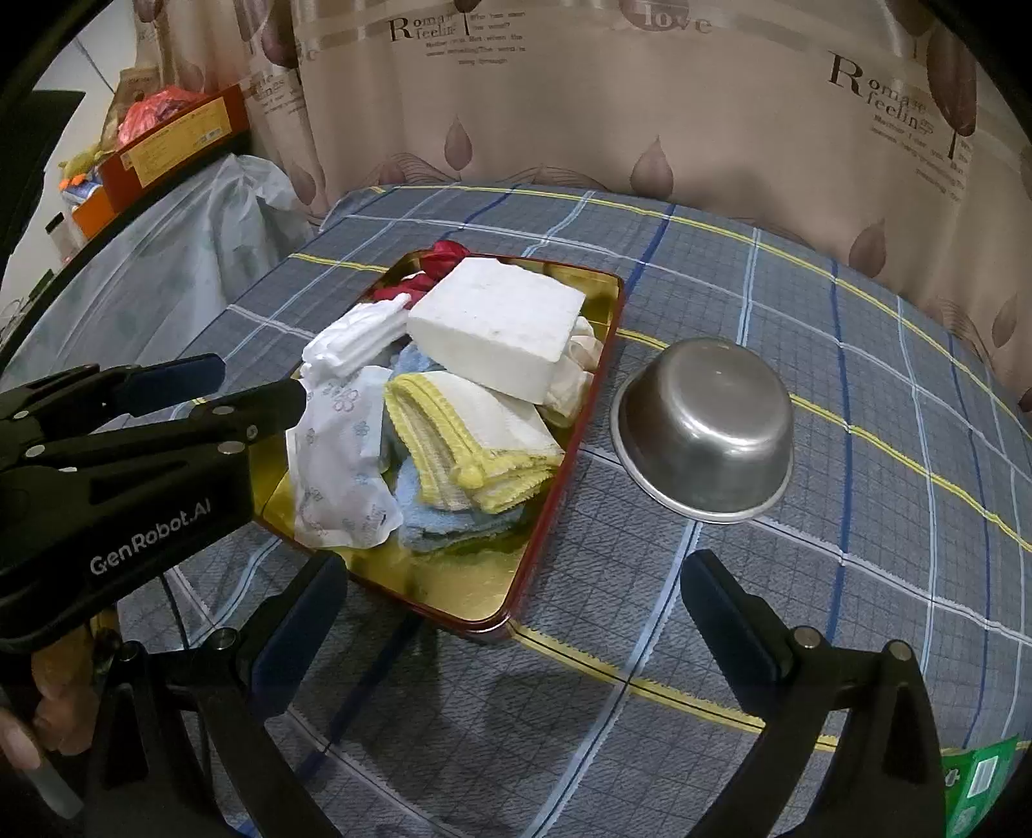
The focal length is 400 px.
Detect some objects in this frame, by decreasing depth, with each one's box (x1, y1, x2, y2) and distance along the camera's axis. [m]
red cloth: [371, 240, 471, 309], 0.208 m
red plastic bag: [421, 240, 471, 281], 0.207 m
metal bowl: [610, 338, 793, 523], 0.187 m
red and gold tray: [251, 251, 624, 640], 0.187 m
white plastic packet: [286, 366, 402, 548], 0.183 m
white plastic packet: [301, 293, 411, 385], 0.180 m
blue towel: [395, 457, 523, 552], 0.176 m
white foam block: [408, 258, 585, 404], 0.167 m
yellow and white cloth: [384, 371, 564, 514], 0.151 m

